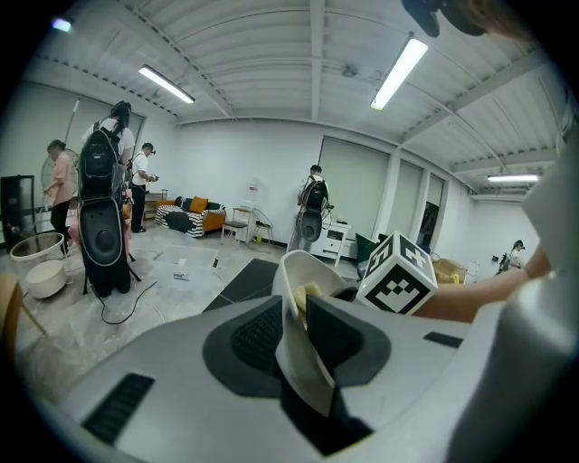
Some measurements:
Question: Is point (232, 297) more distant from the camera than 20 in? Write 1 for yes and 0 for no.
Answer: 0

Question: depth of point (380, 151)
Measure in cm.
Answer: 251 cm

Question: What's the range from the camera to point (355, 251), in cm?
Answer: 275 cm

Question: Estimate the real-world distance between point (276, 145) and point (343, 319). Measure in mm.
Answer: 3212 mm

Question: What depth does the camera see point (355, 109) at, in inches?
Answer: 74 in

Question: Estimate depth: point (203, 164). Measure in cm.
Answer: 285 cm

